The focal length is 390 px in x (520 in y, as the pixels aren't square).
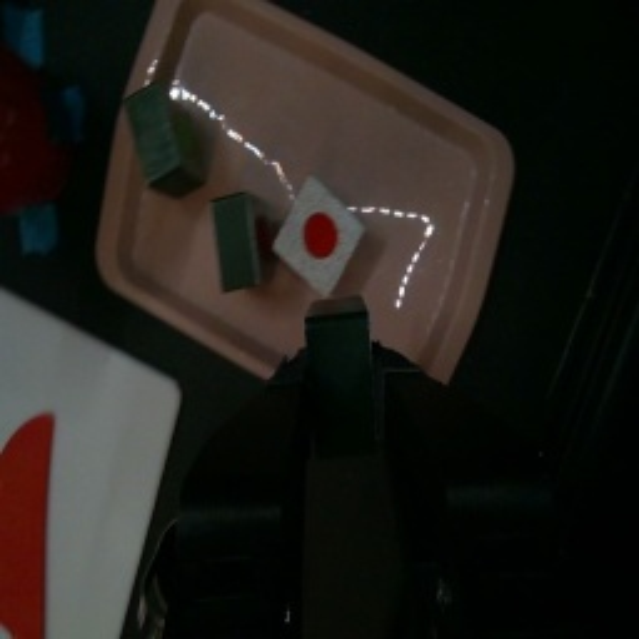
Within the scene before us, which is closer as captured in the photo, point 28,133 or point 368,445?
point 368,445

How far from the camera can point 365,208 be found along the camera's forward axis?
0.749 ft

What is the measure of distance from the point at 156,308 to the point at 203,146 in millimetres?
77

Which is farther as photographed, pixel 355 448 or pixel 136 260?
pixel 136 260

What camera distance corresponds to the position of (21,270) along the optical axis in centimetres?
24.4

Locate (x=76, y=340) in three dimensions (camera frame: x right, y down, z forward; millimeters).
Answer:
(-155, 9, 243)

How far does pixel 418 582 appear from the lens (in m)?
0.10

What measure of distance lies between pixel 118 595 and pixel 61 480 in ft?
0.22

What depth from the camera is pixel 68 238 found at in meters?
0.24

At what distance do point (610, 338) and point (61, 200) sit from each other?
0.33 m

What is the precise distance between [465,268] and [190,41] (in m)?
0.19

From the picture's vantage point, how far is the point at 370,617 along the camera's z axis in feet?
0.82

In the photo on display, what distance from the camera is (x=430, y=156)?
0.734 feet

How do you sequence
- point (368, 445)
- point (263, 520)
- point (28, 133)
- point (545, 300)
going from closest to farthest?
point (263, 520)
point (368, 445)
point (28, 133)
point (545, 300)

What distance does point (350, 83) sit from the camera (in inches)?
8.79

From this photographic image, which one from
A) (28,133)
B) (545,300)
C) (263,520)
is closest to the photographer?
(263,520)

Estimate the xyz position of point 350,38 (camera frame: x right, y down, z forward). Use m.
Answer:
(0.016, -0.121, 0.222)

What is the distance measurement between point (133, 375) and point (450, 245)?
0.20m

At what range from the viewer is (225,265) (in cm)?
19.8

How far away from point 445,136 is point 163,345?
0.19 metres

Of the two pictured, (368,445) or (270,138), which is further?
(270,138)

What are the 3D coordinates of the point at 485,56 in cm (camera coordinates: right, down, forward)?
(9.2, -11.2, 21.8)

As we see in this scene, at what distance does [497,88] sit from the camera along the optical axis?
0.22 meters
